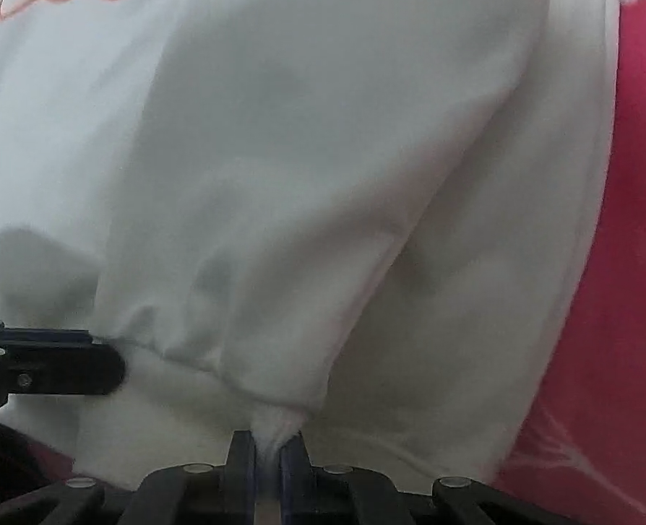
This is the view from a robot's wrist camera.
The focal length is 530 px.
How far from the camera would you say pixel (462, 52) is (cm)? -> Roughly 15.2 cm.
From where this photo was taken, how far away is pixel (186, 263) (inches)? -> About 7.0 in.
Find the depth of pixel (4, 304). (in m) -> It's 0.254 m away.
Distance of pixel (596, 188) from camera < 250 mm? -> Yes.
